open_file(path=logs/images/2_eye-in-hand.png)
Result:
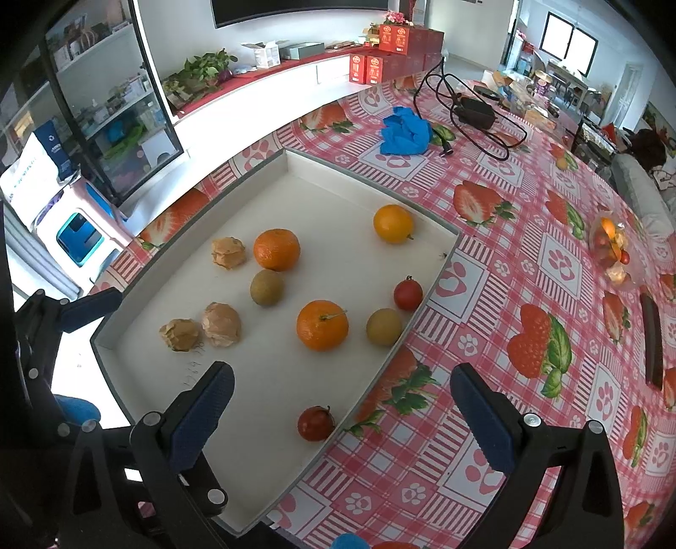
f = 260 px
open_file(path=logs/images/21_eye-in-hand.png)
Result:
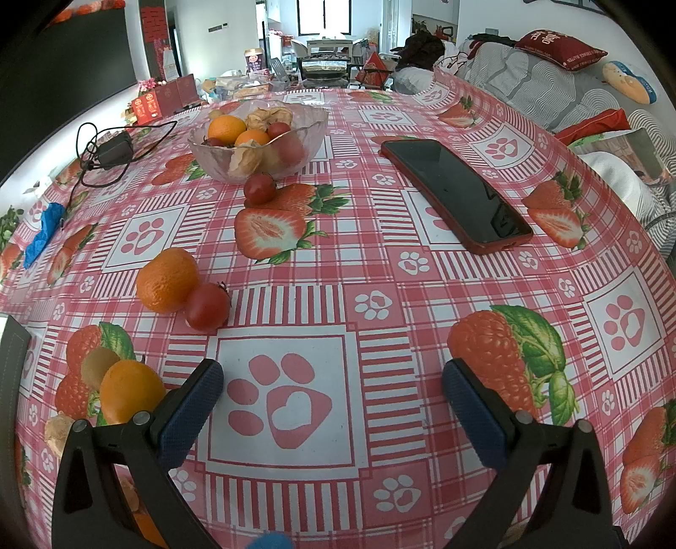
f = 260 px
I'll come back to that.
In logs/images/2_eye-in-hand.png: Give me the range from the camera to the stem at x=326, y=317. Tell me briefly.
Close to 16.6 centimeters.
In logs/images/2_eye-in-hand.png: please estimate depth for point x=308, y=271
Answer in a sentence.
That's 21.9 centimeters.
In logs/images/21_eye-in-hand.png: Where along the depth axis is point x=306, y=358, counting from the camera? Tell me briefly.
11.7 centimeters, roughly.
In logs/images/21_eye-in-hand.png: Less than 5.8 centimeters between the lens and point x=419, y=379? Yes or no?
no
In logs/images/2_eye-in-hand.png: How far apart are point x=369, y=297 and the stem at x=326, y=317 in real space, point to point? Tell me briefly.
roughly 5.6 centimeters
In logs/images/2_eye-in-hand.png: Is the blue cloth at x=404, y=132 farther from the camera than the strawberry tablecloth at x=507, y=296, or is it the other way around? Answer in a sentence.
The farther one is the blue cloth.
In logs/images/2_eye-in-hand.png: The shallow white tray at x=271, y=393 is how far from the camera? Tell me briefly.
Close to 17.3 centimeters.
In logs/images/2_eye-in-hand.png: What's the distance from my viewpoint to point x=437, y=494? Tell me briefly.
Looks like 13.8 centimeters.
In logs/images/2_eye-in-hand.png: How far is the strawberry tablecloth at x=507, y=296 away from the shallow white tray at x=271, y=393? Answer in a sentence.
It's about 22.3 centimeters.
